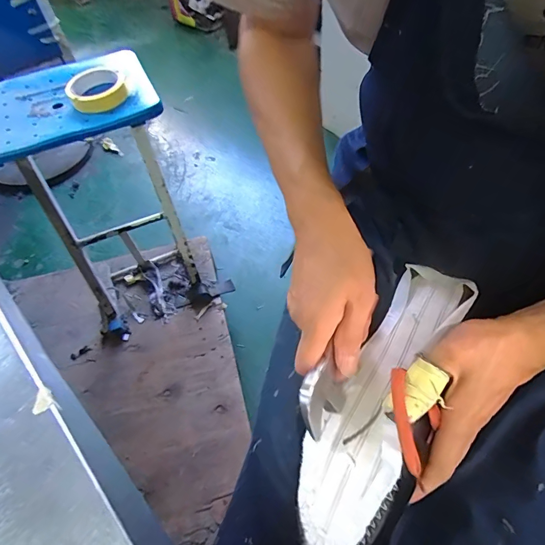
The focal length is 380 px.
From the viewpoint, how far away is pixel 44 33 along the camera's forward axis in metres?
1.62

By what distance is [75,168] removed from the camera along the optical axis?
4.960ft

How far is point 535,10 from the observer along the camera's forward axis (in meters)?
0.23

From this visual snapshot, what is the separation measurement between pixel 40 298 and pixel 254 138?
1062mm

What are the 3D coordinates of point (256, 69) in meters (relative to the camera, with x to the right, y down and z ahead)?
(-0.016, -0.208, 0.387)

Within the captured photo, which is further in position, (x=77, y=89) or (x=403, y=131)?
(x=77, y=89)

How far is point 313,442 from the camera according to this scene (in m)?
0.32

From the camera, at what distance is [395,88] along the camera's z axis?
337mm

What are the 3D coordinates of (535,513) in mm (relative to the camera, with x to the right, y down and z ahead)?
(214, 196, 307)

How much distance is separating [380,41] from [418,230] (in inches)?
7.02

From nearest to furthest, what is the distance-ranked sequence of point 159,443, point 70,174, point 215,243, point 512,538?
point 512,538 → point 159,443 → point 215,243 → point 70,174

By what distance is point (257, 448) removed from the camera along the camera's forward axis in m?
0.36

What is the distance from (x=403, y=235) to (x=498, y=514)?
25.9 cm

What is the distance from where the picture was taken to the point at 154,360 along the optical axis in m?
0.91

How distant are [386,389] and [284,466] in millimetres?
112

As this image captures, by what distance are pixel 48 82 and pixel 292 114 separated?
0.54 meters

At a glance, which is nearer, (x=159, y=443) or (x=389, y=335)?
(x=389, y=335)

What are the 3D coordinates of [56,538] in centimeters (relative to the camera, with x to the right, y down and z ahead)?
(-11.7, 14.4, 20.5)

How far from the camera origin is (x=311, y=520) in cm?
29.1

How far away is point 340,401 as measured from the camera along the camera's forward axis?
32.7cm

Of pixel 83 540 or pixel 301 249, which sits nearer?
pixel 83 540

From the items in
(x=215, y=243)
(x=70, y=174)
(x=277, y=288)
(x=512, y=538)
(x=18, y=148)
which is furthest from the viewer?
(x=70, y=174)

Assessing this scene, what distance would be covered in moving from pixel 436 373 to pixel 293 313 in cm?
12.5
